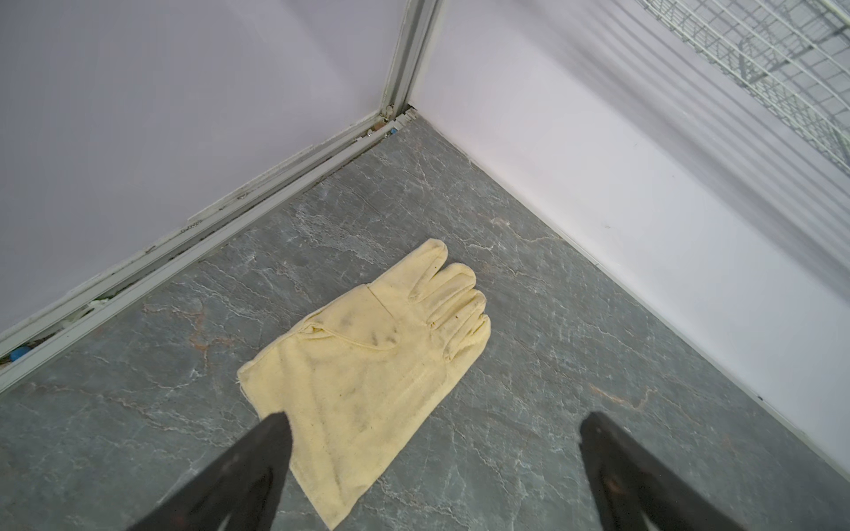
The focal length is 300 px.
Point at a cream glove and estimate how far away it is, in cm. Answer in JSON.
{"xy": [358, 373], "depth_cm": 27.0}
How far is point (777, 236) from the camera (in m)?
0.39
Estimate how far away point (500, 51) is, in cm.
41.8
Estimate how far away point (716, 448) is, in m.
0.40
